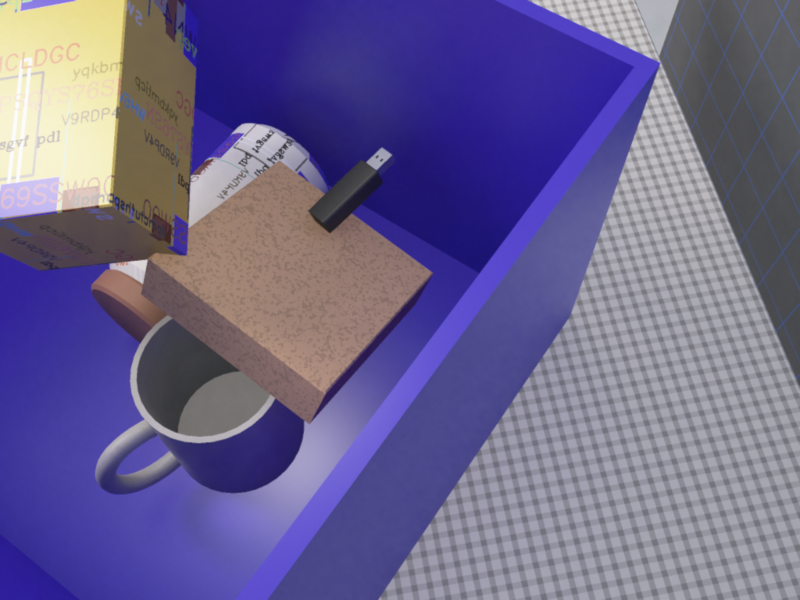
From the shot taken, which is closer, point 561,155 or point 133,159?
point 133,159

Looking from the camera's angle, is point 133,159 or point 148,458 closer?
point 133,159

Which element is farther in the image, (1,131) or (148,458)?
(148,458)

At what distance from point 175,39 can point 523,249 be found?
21.3 centimetres

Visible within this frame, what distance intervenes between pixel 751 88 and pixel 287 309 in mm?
581

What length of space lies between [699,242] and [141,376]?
13.88 inches

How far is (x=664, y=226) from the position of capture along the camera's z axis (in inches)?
22.16

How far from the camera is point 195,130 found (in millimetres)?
600

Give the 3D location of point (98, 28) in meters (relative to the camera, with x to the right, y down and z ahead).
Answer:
(-0.127, -0.115, 0.368)

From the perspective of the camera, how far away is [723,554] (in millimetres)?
466

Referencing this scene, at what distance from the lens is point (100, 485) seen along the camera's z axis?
430 mm

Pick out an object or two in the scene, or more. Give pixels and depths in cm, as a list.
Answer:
- mug [201, 408]: 50.1 cm

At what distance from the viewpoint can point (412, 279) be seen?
44.3 centimetres

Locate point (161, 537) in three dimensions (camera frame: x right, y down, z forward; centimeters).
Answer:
(-12.9, 12.9, 47.1)

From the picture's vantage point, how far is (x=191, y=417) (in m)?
0.499

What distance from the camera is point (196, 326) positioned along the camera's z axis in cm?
40.7

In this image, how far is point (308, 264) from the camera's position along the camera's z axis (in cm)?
42.5

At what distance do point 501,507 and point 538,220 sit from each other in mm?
225
